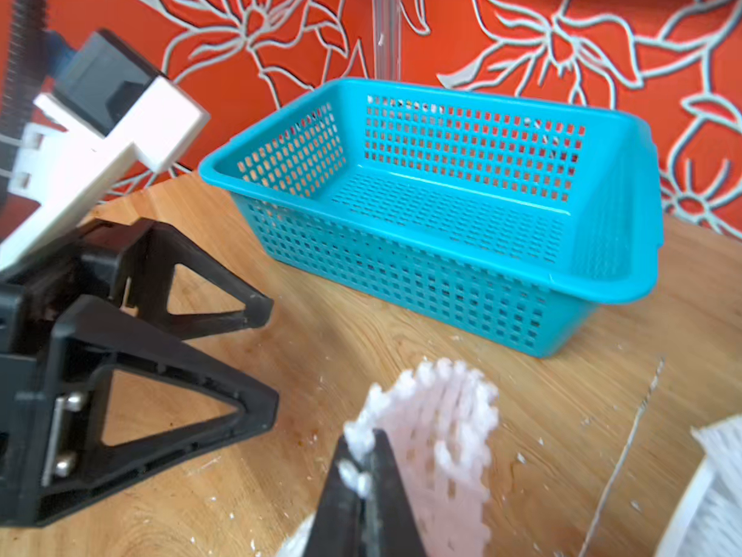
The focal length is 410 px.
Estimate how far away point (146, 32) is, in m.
0.528
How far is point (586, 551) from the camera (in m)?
0.219
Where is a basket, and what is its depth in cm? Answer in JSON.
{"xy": [471, 206], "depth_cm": 47.9}
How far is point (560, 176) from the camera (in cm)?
44.4
